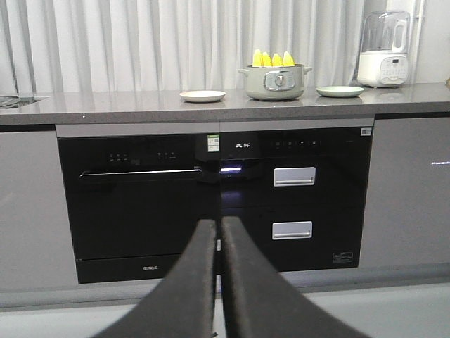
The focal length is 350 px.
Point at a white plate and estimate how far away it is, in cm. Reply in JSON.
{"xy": [194, 95], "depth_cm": 150.3}
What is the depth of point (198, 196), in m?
1.35
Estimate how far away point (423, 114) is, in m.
1.32
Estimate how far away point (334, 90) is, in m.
1.53
